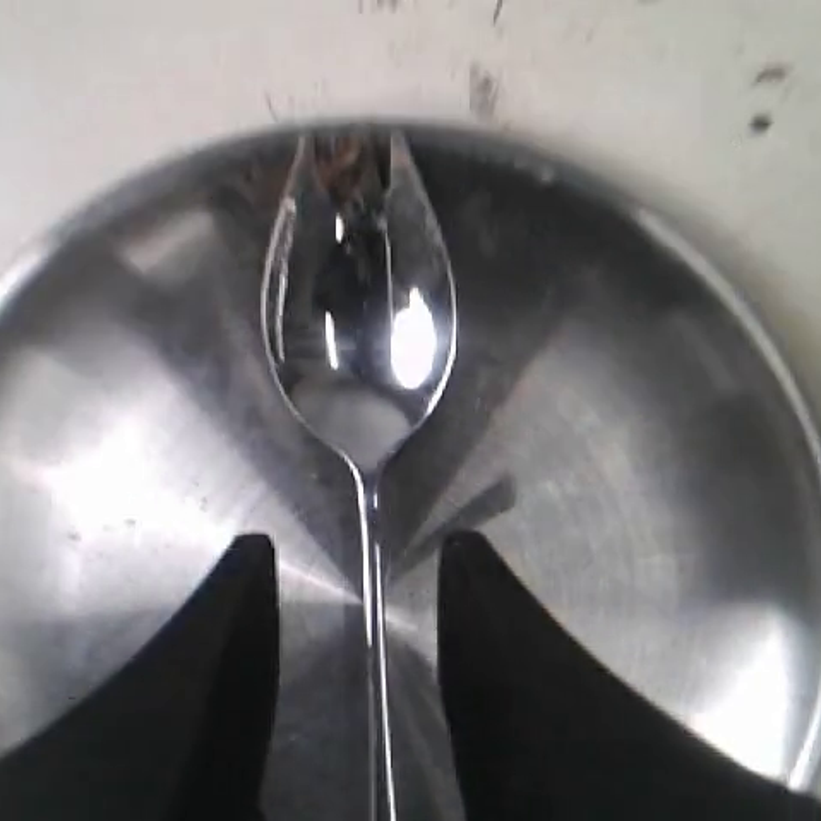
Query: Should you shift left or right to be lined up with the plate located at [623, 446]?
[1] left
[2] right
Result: [2]
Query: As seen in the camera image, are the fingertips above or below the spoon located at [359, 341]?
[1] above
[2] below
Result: [2]
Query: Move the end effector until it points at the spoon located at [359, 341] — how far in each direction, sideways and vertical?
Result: right 0.1 centimeters / up 1.8 centimeters
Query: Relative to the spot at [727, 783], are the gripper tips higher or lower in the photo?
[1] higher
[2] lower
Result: [1]
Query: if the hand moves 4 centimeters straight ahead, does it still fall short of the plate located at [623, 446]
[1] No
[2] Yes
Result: [2]
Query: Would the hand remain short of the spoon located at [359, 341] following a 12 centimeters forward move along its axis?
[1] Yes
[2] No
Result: [2]
